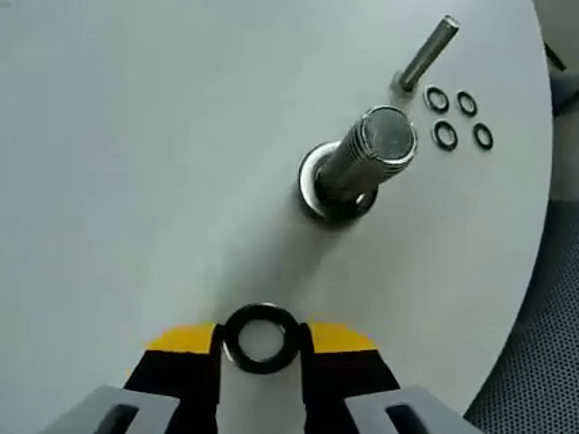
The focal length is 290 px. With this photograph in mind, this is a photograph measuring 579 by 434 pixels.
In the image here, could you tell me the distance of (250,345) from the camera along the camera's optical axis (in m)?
0.13

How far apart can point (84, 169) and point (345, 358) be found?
15.5 centimetres

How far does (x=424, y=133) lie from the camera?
0.492 feet

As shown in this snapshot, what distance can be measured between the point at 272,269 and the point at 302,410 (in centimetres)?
7.8

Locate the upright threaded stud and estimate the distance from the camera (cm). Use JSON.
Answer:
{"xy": [360, 160], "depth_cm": 7.9}

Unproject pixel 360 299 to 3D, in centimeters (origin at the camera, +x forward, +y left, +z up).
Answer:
(13.5, -3.5, -4.1)

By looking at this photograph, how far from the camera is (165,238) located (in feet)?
0.42

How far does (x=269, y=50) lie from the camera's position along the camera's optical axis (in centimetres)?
14.7

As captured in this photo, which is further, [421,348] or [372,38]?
[372,38]

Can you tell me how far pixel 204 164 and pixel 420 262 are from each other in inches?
4.81

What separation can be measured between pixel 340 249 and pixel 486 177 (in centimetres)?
11.1

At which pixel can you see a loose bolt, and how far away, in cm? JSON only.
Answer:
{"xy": [428, 53], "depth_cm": 11.4}

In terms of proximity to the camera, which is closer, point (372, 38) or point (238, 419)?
point (238, 419)

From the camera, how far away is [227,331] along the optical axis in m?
0.12

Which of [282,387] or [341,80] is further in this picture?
[341,80]

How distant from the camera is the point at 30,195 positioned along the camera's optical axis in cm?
12.1

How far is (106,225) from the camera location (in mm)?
126

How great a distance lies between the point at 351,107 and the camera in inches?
5.78

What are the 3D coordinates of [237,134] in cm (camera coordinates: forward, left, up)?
(13.8, 2.6, 4.2)
